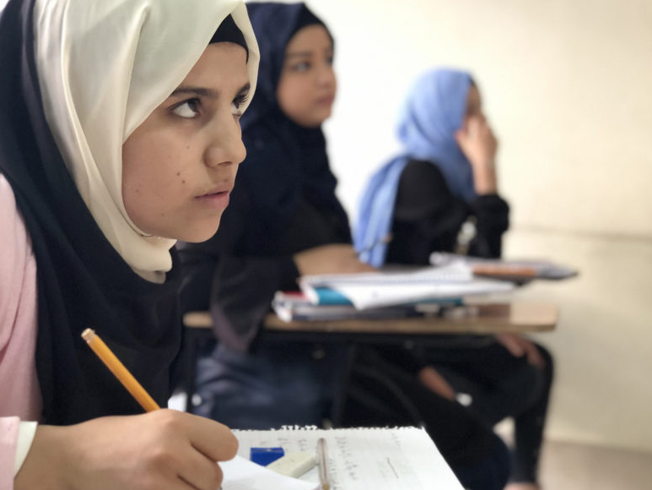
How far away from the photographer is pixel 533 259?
2.52 meters

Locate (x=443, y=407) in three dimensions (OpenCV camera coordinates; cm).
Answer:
(24, 33, 182)

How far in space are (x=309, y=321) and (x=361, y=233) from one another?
90 cm

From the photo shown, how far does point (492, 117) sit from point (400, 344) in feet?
3.43

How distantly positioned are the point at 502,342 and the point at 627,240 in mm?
593

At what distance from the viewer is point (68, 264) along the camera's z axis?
862mm

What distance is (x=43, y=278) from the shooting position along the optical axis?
2.79 ft

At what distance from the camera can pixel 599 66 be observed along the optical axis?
2772 millimetres

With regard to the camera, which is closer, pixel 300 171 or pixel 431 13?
pixel 300 171

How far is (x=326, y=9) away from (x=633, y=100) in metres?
1.02

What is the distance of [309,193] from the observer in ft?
6.84

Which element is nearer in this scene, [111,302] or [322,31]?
[111,302]

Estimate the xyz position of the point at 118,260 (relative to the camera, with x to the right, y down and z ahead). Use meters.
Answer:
(-0.20, 0.02, 0.89)

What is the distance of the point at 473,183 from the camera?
2803mm

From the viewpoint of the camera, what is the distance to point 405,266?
2197mm

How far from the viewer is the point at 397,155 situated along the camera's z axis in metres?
2.65

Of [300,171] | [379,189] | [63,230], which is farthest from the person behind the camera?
[379,189]

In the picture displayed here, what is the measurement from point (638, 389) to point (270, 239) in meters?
1.50

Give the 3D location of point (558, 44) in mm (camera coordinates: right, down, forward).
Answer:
(716, -616, 2800)

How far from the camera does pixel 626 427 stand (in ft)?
9.39

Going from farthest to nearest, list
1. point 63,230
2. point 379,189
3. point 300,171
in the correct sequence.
point 379,189, point 300,171, point 63,230

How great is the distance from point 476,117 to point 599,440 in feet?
3.63

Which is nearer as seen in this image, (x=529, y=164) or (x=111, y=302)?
(x=111, y=302)
